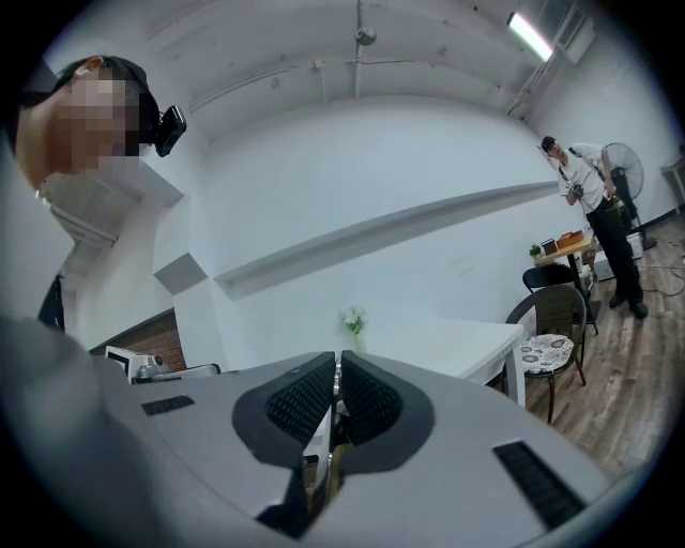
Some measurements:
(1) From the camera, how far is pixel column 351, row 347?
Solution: 95.0 cm.
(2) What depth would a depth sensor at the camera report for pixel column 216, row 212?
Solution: 100.7 cm.
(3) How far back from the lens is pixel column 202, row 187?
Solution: 107.5 cm.
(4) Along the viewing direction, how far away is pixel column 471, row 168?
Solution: 100.2 cm.
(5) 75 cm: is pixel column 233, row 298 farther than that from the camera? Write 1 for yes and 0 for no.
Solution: 1
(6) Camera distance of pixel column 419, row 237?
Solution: 106.6 cm.
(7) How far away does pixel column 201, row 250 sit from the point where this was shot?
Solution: 87.1 cm.
